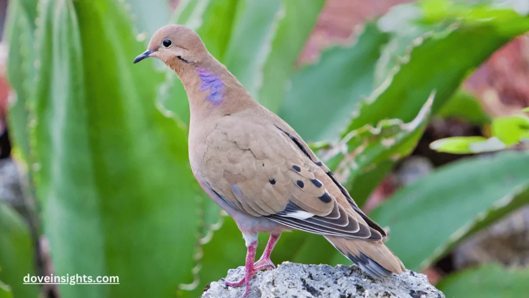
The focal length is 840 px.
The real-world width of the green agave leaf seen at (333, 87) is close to 10.7 cm.
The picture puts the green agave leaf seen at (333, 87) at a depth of 98.7 cm.
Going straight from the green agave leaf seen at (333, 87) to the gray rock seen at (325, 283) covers 47.0 cm.
